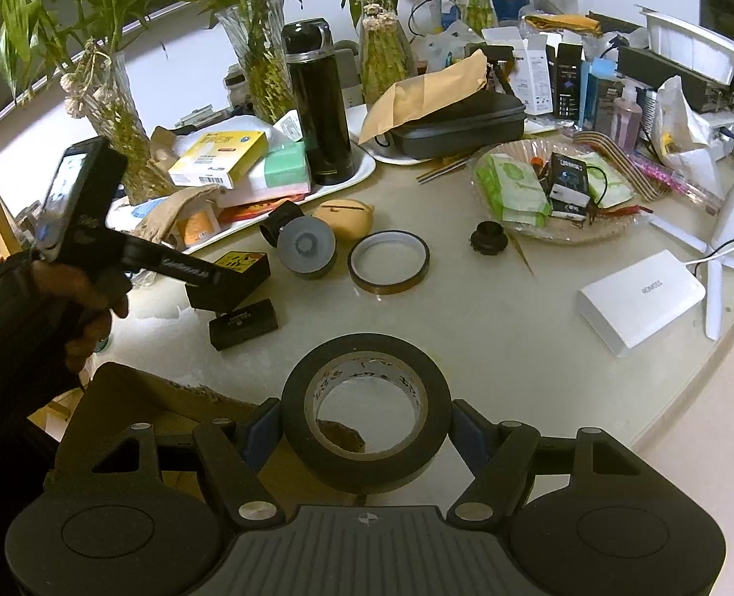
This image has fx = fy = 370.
<question>Camera distance of the brown cardboard box at 141,399? Round it.</question>
<answer>28 cm.</answer>
<question>Which of the black flask at 318,102 and the white box at 640,299 is the camera farther from?</question>
<answer>The black flask.</answer>
<question>Not the pixel distance, the real one: how far is the brown cardboard box at 141,399 from the black tape roll at 367,414? Round it.</question>
<answer>21 cm.</answer>
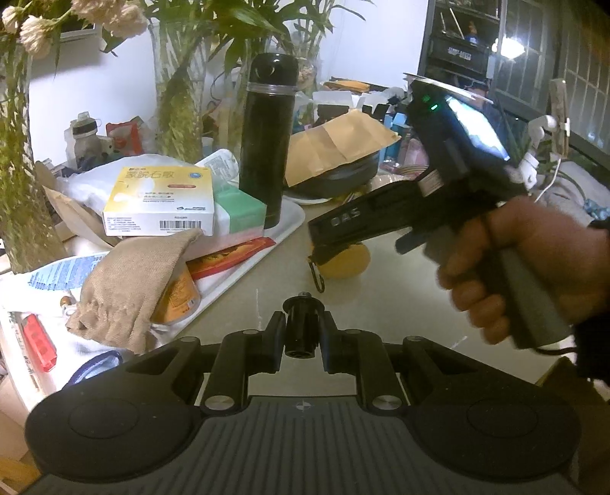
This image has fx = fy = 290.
<question>Camera distance of the spot at 95,97? Round it.</question>
<answer>56 cm.</answer>
<question>Which of the spot at 142,286 and the yellow case at 349,263 is the camera farther from?</question>
<answer>The yellow case at 349,263.</answer>
<question>Not the pixel distance, the real one: how far is the spot at 492,63 from the spot at 451,338? Round it.</question>
<answer>134 cm.</answer>
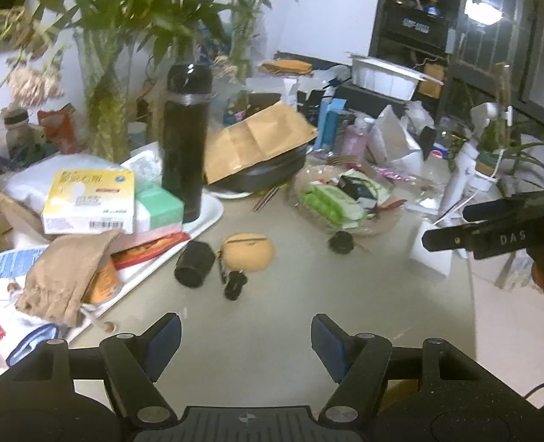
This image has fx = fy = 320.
<question>Camera distance of the short black cylinder at 194,265? Round it.</question>
<answer>36 cm.</answer>
<question>Which of the pale tabletop at 249,303 and the spot at 381,212 is the camera farther from?</question>
<answer>The spot at 381,212.</answer>
<question>Not the pixel distance, the real one: how far is the tan rounded pouch at 247,253 from the pale tabletop at 249,303? Round it.</question>
<answer>6 cm.</answer>
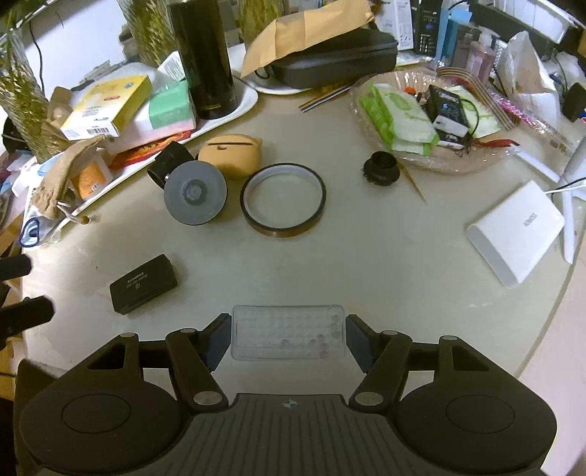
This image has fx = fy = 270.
<question>Camera distance of the cluttered round table at 384,263? Round it.</question>
<answer>23 cm.</answer>
<question>Not the pixel distance, the real one: how far is the cluttered round table at 384,263 from the spot at 236,216? Round it.</question>
<answer>15 cm.</answer>
